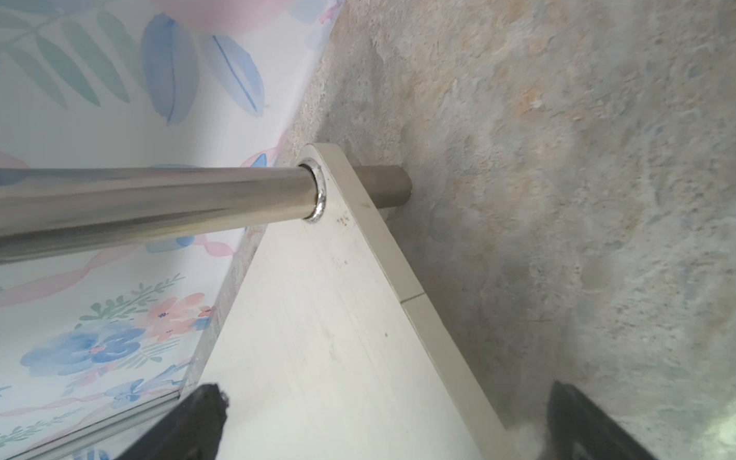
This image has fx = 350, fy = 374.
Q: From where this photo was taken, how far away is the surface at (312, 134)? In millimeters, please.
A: 293 mm
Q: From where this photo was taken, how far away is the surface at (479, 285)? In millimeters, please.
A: 187 mm
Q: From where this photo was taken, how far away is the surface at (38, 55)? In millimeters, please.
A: 217 mm
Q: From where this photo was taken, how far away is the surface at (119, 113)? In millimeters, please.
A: 268 mm
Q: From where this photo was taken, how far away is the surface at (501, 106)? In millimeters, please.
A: 164 mm
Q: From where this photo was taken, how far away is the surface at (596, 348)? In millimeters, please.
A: 147 mm
